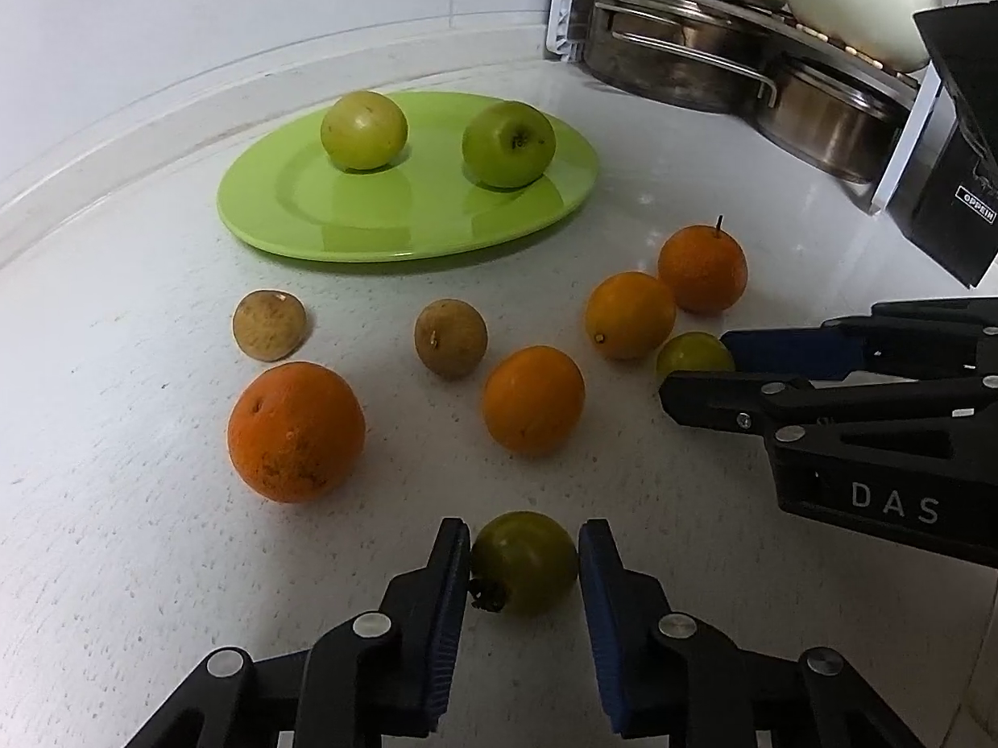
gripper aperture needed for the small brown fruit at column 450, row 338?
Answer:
about 2.6 cm
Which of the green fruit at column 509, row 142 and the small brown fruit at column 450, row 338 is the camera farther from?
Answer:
the green fruit
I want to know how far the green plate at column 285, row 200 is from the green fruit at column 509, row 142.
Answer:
about 12.6 cm
